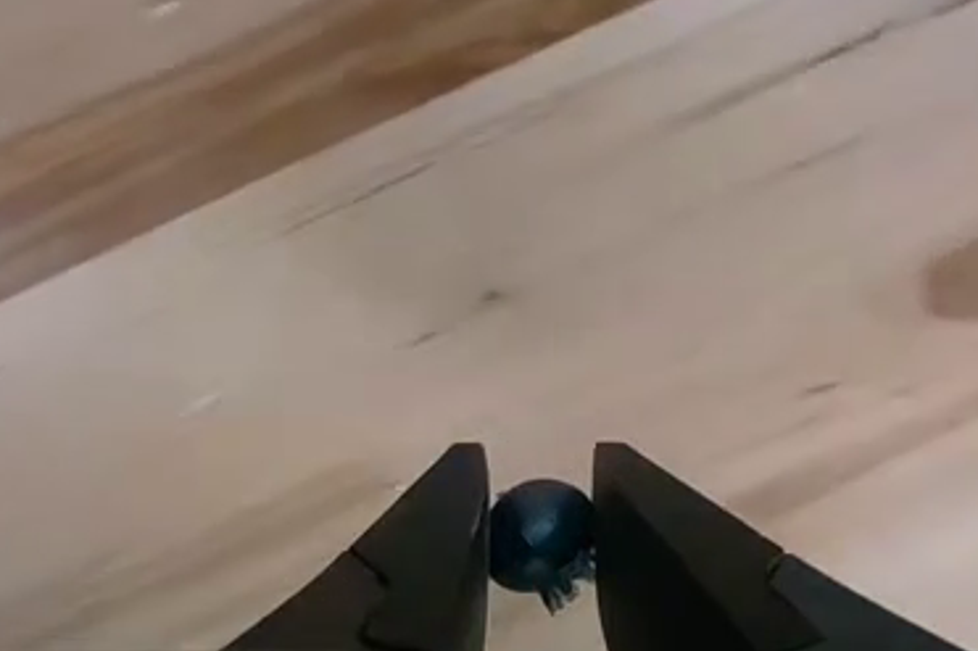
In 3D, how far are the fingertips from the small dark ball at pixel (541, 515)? roughly 0.5 cm
